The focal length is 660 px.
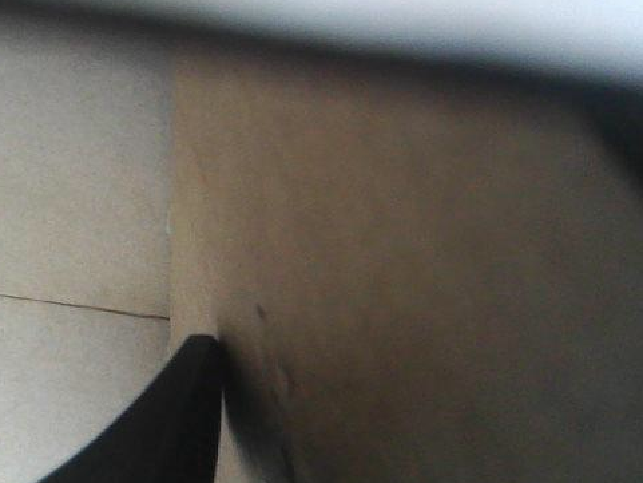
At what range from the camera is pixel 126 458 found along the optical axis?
79 mm

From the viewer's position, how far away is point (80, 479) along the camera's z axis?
0.241ft

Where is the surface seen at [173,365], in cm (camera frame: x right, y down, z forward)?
(-2.3, 1.9, 10.4)

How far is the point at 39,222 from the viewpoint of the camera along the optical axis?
0.915ft

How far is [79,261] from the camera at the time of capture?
285 mm

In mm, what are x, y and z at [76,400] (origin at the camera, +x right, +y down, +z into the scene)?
(-107, 69, 288)

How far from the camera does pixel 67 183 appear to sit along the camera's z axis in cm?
27.4

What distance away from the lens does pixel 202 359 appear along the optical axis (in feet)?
0.346

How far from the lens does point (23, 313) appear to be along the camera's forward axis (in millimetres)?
288

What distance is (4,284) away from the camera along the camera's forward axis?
0.285 metres

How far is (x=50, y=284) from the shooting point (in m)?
0.287

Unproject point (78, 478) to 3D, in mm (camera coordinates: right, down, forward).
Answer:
(-27, 26, 74)
